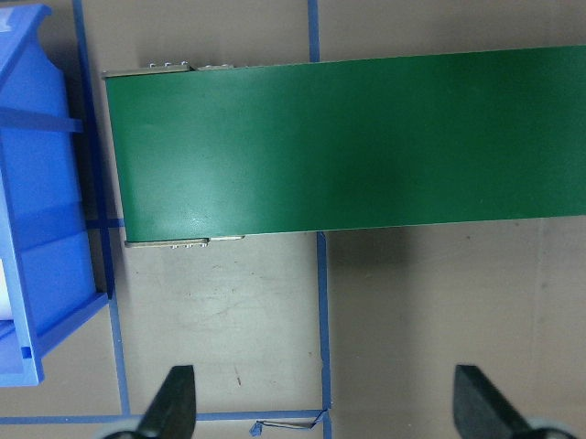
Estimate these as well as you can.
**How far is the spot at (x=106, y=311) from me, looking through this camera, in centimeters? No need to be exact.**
The spot at (x=106, y=311) sits about 49 centimeters away.

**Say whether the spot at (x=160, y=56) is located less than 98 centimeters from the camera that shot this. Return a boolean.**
True

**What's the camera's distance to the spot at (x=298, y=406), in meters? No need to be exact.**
About 0.50 meters from the camera.

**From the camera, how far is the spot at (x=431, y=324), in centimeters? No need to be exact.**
About 48 centimeters from the camera.

